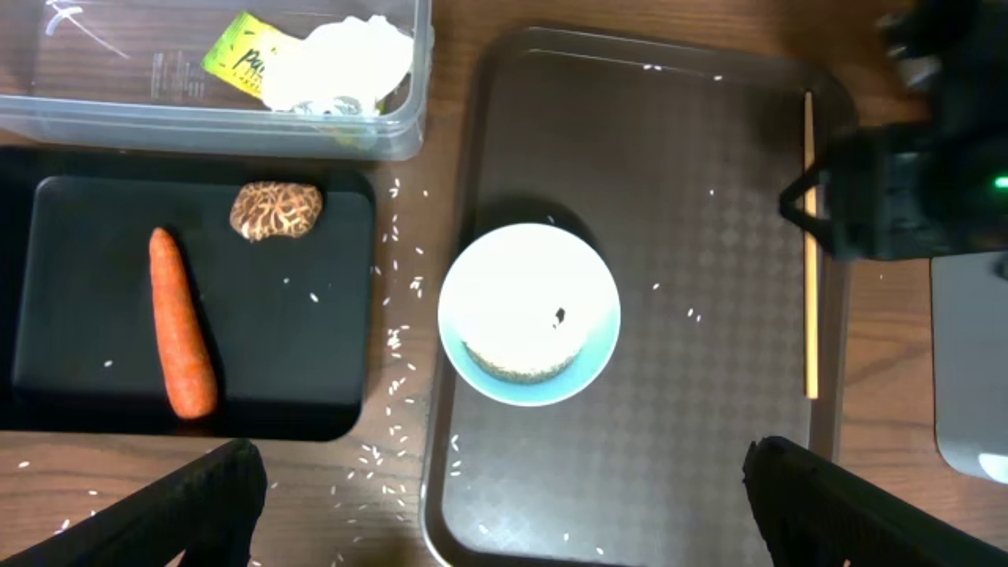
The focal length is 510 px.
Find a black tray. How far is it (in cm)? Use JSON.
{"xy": [85, 202], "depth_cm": 37.3}
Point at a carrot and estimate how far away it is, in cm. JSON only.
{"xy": [191, 385], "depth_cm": 34.4}
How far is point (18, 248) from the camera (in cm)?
36.3
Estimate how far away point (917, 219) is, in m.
0.244
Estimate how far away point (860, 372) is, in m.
0.395
